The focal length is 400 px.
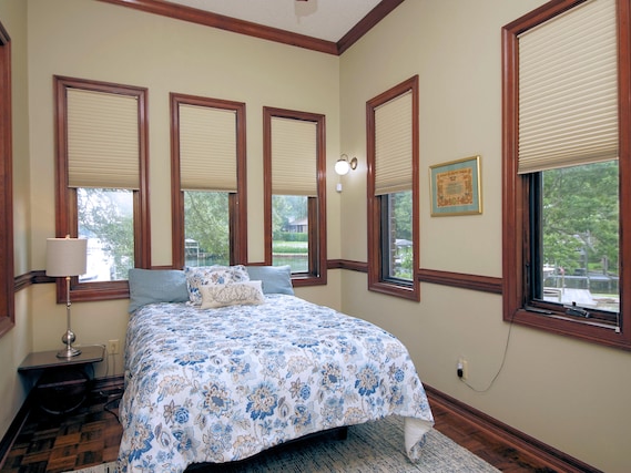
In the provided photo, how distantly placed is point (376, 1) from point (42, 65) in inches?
113

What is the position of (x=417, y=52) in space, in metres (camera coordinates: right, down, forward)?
(0.83, -1.50, 3.25)

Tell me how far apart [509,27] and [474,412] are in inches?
99.6

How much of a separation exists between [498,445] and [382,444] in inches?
28.0

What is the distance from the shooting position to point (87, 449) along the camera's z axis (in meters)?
2.43

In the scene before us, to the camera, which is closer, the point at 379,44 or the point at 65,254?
the point at 65,254

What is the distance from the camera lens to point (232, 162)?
3899 mm

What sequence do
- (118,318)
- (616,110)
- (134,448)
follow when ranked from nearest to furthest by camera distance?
1. (134,448)
2. (616,110)
3. (118,318)

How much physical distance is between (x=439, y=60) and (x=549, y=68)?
0.92 metres

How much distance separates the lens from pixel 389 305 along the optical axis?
3.66 metres

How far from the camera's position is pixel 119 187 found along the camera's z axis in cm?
342

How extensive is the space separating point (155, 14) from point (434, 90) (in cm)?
255

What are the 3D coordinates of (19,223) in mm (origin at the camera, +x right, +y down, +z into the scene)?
(-2104, -95, 2810)

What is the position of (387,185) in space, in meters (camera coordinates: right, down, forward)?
(0.67, -0.47, 3.68)

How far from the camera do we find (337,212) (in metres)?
4.44

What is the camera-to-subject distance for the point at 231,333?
231cm

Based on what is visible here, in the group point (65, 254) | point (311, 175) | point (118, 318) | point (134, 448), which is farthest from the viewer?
point (311, 175)

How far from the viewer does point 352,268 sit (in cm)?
424

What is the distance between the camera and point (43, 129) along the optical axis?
10.4 ft

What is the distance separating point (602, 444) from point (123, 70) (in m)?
4.24

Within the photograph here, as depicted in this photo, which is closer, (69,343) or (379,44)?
(69,343)

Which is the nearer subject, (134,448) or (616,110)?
(134,448)

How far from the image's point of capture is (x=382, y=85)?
3.71 meters
